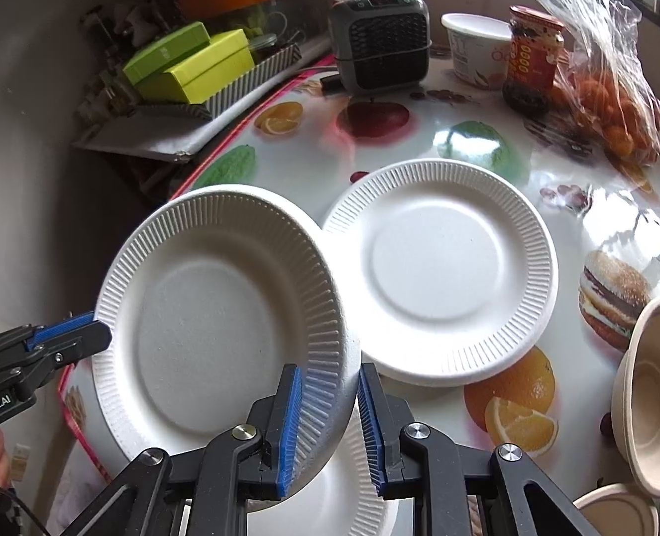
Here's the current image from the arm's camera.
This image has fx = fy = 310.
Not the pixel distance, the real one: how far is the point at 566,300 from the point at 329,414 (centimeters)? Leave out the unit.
18.9
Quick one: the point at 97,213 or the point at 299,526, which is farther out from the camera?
point at 97,213
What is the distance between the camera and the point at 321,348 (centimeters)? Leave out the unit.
12.1
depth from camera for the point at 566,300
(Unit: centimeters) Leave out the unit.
17.4
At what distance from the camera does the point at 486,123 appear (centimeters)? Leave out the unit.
28.3
